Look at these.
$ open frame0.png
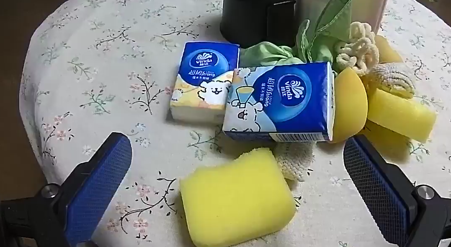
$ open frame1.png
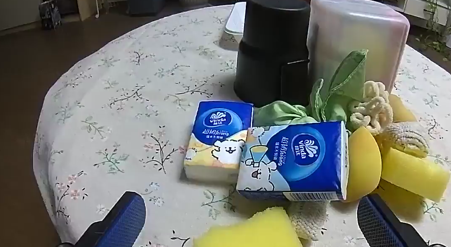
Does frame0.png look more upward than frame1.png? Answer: No.
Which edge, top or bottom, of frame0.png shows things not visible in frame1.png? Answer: Bottom.
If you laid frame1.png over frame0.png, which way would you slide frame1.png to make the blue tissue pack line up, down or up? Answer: Up.
